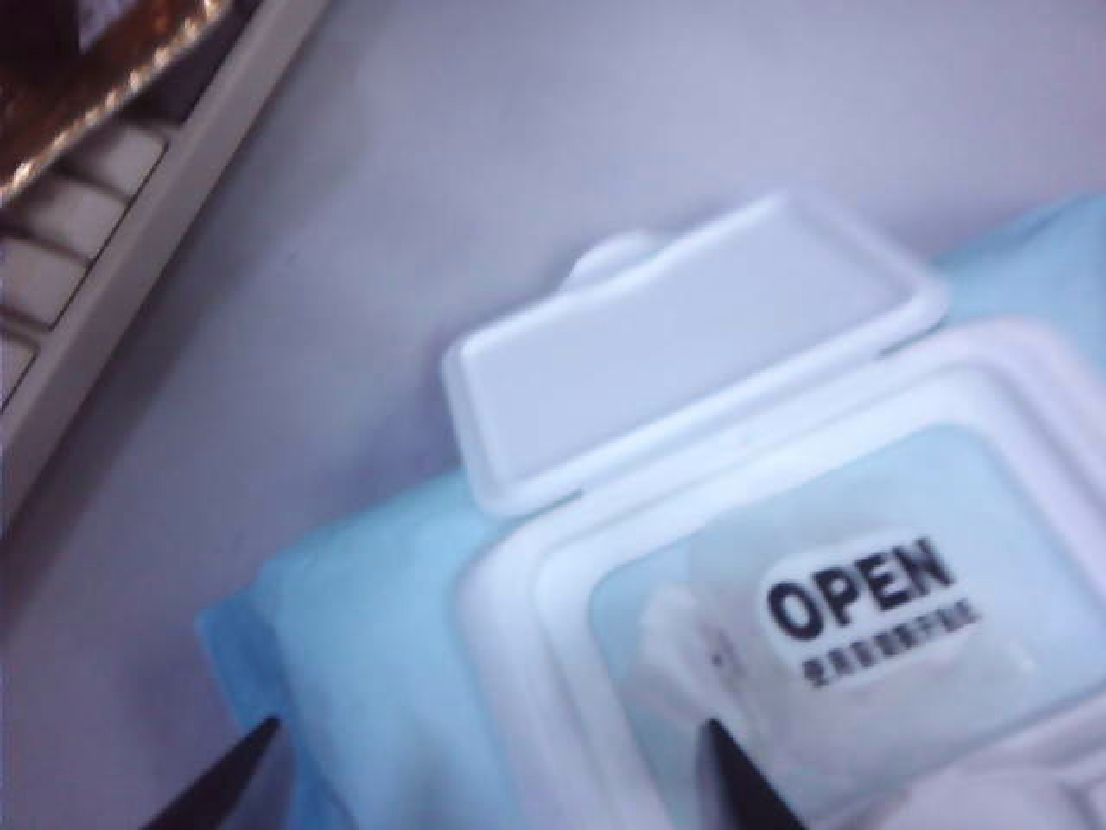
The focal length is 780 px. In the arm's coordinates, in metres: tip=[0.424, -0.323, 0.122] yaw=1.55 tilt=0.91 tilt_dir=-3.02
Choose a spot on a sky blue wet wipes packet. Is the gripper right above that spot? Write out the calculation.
Sky blue wet wipes packet: pixel (343, 644)
Where the gripper would land: (540, 734)
Gap right in the picture ≈ -0.038 m
Gap up in the picture ≈ 0.014 m
Picture right, in the arm's axes = (cos(yaw), sin(yaw)) = (cos(1.55), sin(1.55)) = (0.021, 1.000)
Picture up, in the arm's axes = (-sin(yaw), cos(yaw)) = (-1.000, 0.021)
Move = gap right × picture right + gap up × picture up = -0.038 × (0.021, 1.000) + 0.014 × (-1.000, 0.021) = (-0.015, -0.038) m
Target = tip + move = (0.424, -0.323) + (-0.015, -0.038) = (0.409, -0.361) m
Distance to move = √((-0.015)² + (-0.038)²) = 0.041 m
Lined up (within 0.02 m)? 0.041 ≥ 0.02, so no
